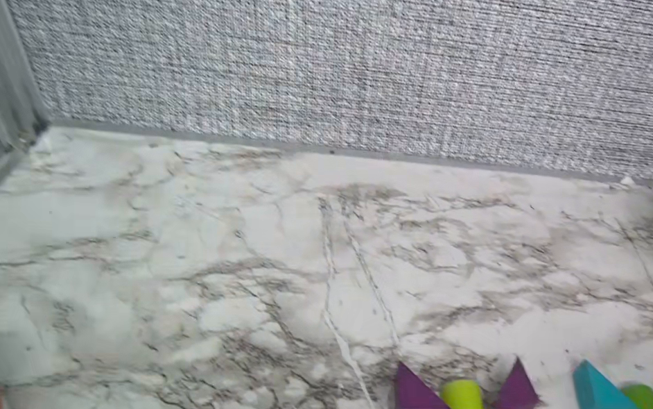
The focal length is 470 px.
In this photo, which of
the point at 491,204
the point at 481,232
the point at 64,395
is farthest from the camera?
the point at 491,204

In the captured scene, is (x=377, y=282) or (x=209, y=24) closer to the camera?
(x=377, y=282)

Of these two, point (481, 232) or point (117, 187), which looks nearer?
point (481, 232)

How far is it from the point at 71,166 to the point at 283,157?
0.231 m

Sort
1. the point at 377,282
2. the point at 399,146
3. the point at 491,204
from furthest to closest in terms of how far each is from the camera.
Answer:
the point at 399,146 → the point at 491,204 → the point at 377,282

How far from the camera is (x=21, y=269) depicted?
46.7cm

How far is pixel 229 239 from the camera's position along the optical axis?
49.9cm

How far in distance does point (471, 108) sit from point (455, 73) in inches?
2.03

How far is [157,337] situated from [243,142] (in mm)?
273

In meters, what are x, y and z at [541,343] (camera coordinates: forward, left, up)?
(0.412, -0.205, -0.123)

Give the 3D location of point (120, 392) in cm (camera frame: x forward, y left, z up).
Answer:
(38.2, 15.4, -13.6)

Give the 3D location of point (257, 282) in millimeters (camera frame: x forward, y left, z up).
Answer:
(460, 62, -71)

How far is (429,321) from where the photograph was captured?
43.0 centimetres

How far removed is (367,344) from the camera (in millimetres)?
413

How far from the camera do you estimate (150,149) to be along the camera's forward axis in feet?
1.973

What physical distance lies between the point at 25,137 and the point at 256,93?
0.282 m

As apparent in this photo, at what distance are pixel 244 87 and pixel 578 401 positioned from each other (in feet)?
1.646

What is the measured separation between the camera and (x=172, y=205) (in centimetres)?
53.2

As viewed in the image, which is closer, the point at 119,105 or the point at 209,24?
the point at 209,24

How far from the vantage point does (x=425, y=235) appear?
510 millimetres

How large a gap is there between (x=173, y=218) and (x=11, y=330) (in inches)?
6.31

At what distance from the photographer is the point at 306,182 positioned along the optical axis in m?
0.567

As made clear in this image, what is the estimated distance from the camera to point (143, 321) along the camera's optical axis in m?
0.427
